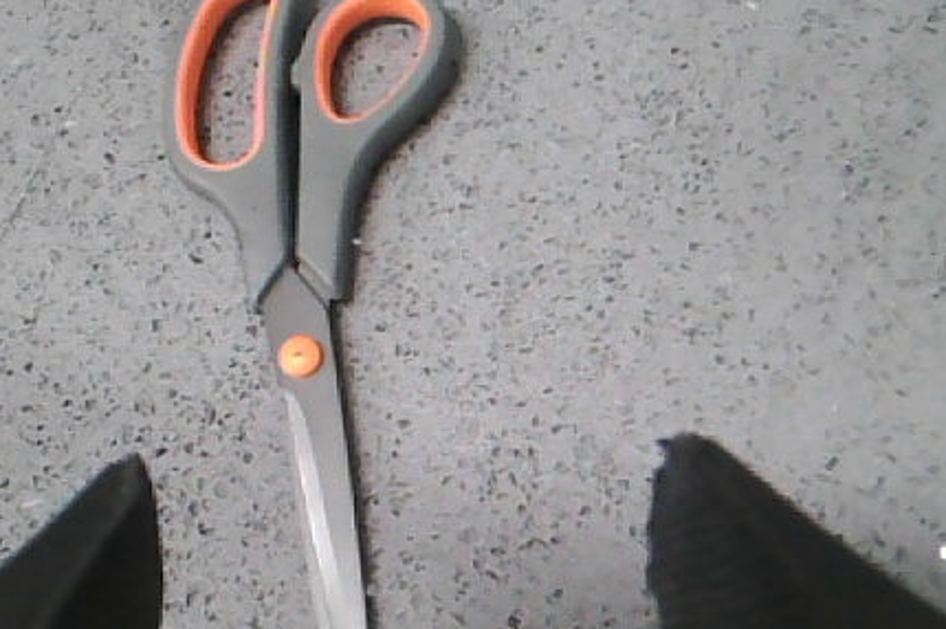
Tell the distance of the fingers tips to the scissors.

About 0.163m.

